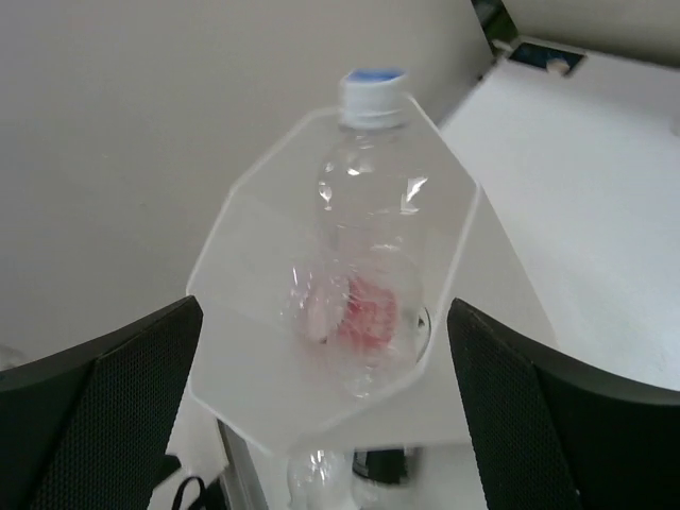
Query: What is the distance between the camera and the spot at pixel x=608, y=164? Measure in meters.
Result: 0.440 m.
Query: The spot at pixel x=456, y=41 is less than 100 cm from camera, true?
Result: Yes.
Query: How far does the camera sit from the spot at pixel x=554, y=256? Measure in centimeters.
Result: 43.8 cm.
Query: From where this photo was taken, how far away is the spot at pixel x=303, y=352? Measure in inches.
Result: 13.7 in.
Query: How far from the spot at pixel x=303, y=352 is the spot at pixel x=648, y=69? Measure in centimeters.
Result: 48.2 cm.
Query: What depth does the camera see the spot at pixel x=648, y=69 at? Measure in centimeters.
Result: 45.5 cm.
